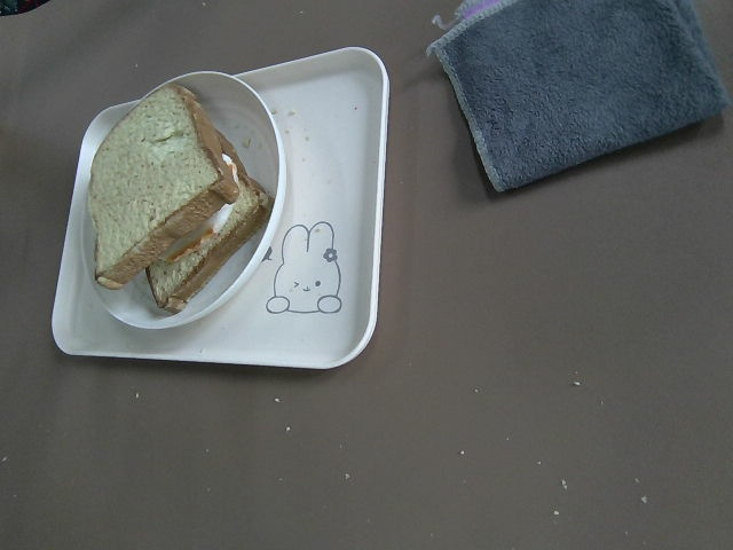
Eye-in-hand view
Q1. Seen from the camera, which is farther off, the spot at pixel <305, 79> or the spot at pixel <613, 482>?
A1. The spot at pixel <305, 79>

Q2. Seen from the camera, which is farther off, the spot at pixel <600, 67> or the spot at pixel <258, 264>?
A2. The spot at pixel <258, 264>

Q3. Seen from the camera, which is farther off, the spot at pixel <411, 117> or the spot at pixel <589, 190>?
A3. The spot at pixel <411, 117>

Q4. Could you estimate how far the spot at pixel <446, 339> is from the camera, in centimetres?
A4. ~31.0 cm

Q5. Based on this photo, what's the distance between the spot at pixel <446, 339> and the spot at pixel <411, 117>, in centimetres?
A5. ~14.9 cm

